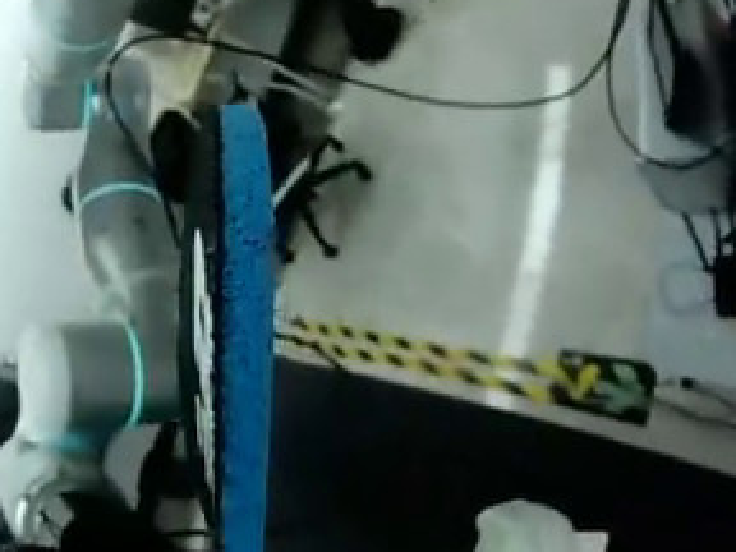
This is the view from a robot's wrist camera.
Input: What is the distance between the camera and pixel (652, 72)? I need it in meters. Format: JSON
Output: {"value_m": 0.984}
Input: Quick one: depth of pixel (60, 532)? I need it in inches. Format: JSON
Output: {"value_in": 10.2}
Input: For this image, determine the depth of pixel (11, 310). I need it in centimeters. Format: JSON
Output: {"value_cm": 253.1}
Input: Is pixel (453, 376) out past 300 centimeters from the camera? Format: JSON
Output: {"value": false}
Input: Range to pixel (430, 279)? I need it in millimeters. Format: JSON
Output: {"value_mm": 1876}
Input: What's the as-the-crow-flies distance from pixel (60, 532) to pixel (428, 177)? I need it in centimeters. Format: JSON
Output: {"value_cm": 194.0}
